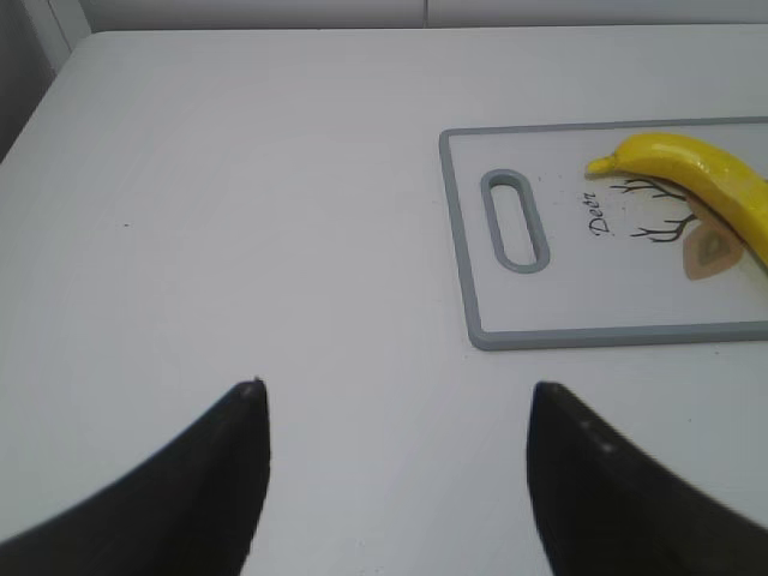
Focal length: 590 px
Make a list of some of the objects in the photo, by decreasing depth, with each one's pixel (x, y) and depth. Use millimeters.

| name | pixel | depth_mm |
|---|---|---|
| yellow banana | [721, 180] | 438 |
| white cutting board | [603, 282] | 415 |

